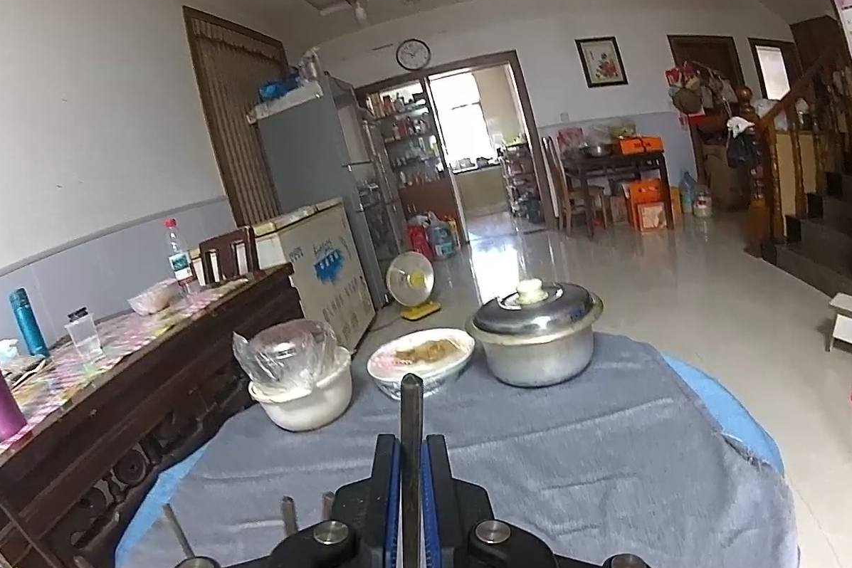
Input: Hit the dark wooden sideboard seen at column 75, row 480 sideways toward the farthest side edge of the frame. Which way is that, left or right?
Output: right
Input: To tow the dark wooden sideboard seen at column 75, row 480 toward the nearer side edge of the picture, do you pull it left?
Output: yes
